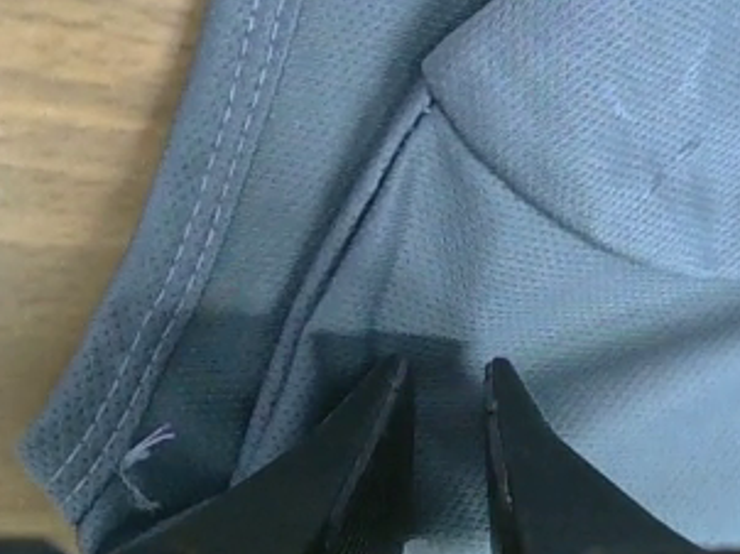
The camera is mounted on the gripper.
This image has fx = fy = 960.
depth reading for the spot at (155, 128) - 131 mm.
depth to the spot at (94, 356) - 134 mm.
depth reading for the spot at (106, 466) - 138 mm.
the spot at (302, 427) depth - 144 mm.
